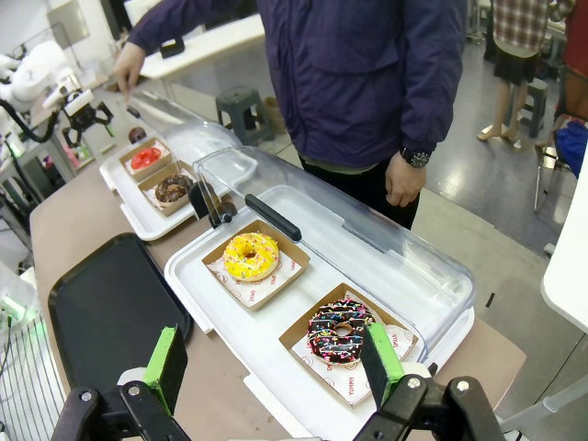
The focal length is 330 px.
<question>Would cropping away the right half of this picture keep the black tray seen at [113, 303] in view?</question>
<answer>yes</answer>
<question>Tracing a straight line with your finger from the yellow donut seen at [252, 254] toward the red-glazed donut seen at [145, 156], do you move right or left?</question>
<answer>left</answer>
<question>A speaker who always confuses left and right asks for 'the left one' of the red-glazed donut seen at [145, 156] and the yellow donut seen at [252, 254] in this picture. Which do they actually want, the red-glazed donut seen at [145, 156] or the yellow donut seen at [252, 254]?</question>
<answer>the yellow donut</answer>
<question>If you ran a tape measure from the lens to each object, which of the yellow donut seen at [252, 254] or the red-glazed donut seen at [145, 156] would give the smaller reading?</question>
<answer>the yellow donut</answer>
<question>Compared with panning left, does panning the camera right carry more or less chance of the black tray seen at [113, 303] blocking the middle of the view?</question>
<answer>less</answer>
